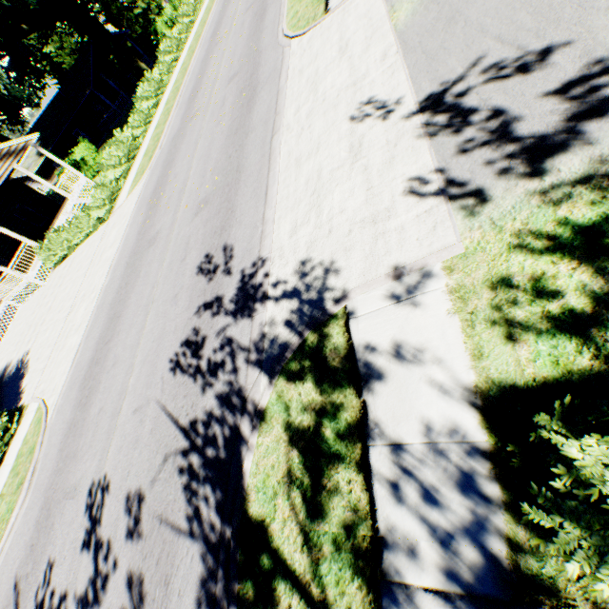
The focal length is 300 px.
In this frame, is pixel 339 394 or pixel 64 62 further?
pixel 64 62

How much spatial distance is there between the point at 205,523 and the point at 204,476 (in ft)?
2.08

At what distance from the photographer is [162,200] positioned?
1243 centimetres

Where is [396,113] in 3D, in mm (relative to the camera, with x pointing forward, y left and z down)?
(5688, -1715, -3564)

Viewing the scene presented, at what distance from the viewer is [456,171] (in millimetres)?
4375

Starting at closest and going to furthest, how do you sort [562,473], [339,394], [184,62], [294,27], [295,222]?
1. [562,473]
2. [339,394]
3. [295,222]
4. [294,27]
5. [184,62]

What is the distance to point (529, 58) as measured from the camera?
4406mm

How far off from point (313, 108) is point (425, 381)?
7.22 m

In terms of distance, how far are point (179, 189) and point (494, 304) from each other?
38.3 feet

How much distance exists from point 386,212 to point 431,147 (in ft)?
4.11

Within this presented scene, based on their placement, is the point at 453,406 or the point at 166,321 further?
the point at 166,321

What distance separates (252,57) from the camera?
13.0 meters

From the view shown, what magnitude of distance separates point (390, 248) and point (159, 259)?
8175 millimetres

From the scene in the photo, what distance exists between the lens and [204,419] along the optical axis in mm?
5445

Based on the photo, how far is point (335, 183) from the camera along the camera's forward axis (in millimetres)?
5852

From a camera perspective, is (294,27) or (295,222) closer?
(295,222)

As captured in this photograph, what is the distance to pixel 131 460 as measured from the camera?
6305mm

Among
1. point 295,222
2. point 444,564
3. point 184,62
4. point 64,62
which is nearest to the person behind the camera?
point 444,564

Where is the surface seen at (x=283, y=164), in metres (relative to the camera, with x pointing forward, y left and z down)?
(7.48, 0.53, -3.45)

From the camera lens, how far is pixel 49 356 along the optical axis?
13117 mm

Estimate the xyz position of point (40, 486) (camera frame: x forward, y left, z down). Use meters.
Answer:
(8.45, 7.32, 5.05)

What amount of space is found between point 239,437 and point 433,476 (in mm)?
2933

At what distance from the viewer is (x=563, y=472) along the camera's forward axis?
208cm
